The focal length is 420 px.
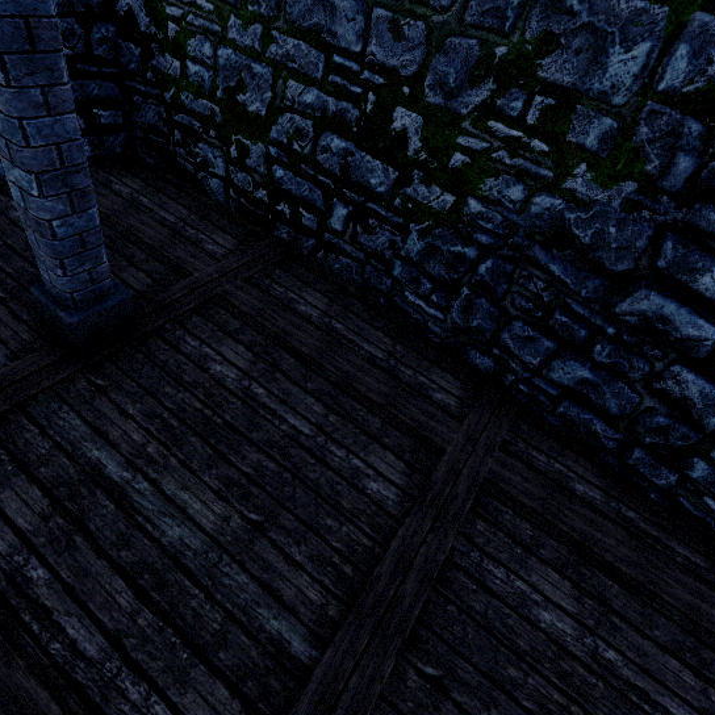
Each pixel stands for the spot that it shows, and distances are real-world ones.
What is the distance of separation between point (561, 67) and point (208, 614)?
4.12 metres

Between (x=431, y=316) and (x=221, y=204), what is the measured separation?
124 inches

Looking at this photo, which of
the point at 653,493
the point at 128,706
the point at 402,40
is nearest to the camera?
the point at 128,706

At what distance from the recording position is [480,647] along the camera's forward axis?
2.65 metres

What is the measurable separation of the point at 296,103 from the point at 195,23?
144 cm

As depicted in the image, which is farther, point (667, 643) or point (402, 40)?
point (402, 40)

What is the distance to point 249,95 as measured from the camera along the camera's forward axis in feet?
14.0

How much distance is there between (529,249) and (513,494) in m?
2.02

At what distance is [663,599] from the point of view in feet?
10.4

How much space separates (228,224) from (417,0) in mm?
3018

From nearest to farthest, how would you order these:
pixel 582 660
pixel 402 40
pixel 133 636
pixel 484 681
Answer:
1. pixel 133 636
2. pixel 484 681
3. pixel 582 660
4. pixel 402 40

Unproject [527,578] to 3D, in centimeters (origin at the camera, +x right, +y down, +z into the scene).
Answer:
(116, 153, 302)

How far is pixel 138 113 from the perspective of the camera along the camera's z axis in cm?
514

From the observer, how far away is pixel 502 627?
2762 millimetres

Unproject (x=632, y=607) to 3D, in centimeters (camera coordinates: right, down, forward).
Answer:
(189, 173, 308)

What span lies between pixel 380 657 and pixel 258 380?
2.14 m

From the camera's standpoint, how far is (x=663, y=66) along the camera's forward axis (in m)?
2.65

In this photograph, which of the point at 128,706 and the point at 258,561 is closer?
the point at 128,706

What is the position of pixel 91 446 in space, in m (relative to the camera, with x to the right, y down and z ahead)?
(-1.86, 0.62, 2.84)

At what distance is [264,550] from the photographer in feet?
8.84

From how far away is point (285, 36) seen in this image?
12.3 ft

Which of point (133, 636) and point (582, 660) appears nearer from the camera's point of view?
point (133, 636)

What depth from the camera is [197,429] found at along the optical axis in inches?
124
